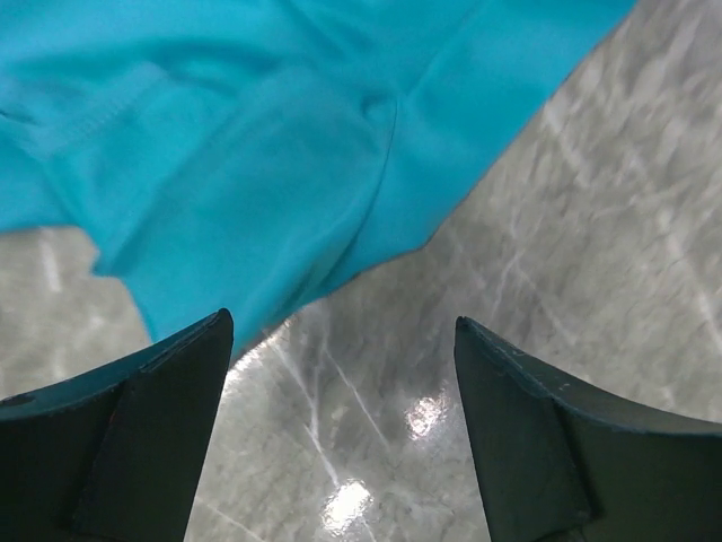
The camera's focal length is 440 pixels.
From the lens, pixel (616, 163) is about 22.1 cm away.
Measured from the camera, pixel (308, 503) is 21.6 cm away.
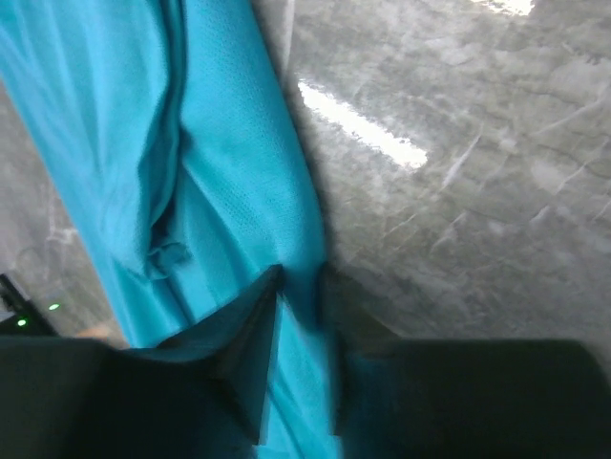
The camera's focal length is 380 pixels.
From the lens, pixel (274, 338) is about 15.7 cm away.
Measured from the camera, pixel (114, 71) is 14.7 cm away.
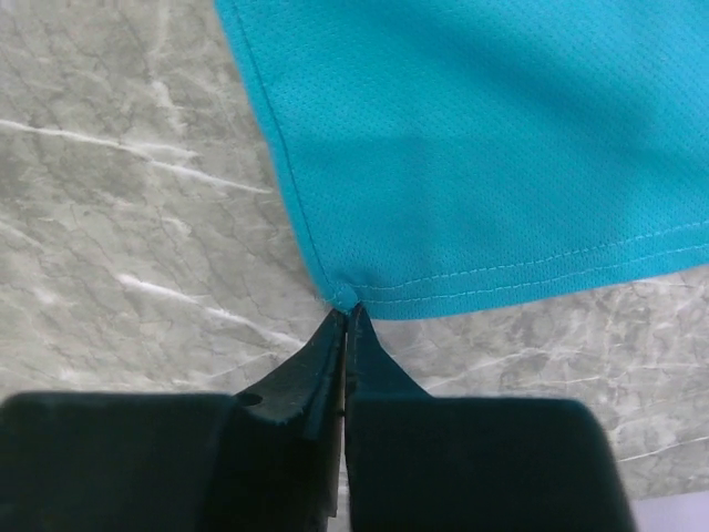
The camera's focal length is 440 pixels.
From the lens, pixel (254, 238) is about 13.2 cm away.
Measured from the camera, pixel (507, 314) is 15.4 cm away.
